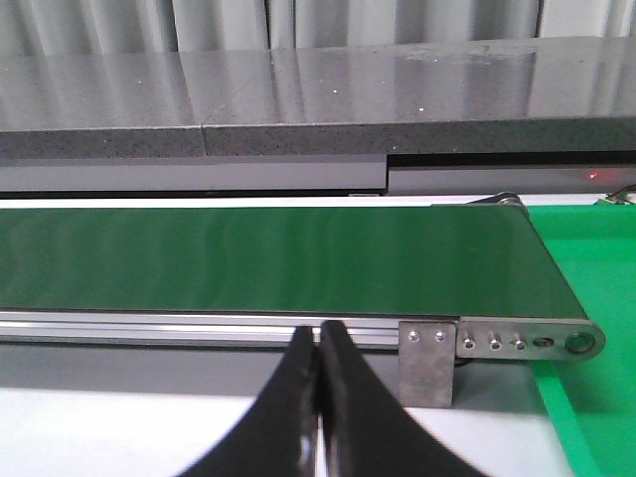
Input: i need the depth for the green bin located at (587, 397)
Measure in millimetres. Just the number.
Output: 314
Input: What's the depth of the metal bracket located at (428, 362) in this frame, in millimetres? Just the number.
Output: 301
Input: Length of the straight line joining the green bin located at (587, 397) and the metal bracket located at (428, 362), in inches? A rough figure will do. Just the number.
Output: 4
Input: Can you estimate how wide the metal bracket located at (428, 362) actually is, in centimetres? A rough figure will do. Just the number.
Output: 3
